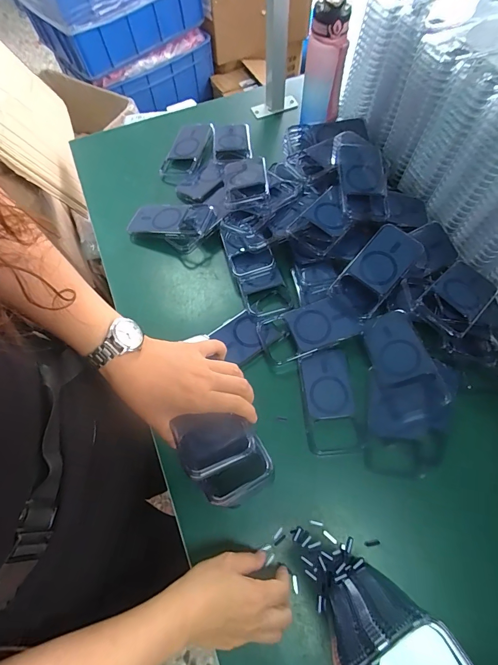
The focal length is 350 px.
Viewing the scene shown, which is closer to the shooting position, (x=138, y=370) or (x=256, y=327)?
(x=138, y=370)

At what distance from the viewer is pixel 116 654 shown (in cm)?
27.0

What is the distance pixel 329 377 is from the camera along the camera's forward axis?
0.515 m

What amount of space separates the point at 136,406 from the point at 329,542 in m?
0.298

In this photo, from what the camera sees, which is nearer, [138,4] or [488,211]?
[488,211]

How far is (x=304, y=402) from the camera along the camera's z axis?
507mm

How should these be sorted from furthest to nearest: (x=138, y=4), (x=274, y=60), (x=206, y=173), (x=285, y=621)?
1. (x=138, y=4)
2. (x=274, y=60)
3. (x=206, y=173)
4. (x=285, y=621)

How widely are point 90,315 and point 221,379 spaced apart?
0.137m

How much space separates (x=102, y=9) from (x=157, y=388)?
1619 mm

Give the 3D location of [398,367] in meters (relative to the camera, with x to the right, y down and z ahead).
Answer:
(0.219, 0.052, 0.518)

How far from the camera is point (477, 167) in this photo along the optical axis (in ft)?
1.666

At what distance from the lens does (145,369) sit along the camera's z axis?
1.070ft

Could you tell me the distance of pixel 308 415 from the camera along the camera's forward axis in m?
0.498

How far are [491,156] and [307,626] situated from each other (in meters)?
0.637

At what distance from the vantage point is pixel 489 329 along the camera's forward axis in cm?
49.9

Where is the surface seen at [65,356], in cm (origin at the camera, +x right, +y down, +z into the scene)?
(-16.3, 2.1, 31.3)

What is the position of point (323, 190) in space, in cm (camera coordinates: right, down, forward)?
(12.7, -24.4, 60.5)

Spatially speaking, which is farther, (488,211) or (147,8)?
(147,8)

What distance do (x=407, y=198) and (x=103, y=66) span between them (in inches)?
54.87

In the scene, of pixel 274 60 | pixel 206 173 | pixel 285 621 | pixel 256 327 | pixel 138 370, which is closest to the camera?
pixel 138 370

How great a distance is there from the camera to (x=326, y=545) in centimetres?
43.5

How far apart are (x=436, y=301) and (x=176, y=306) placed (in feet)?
1.287

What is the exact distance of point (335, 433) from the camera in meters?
0.492
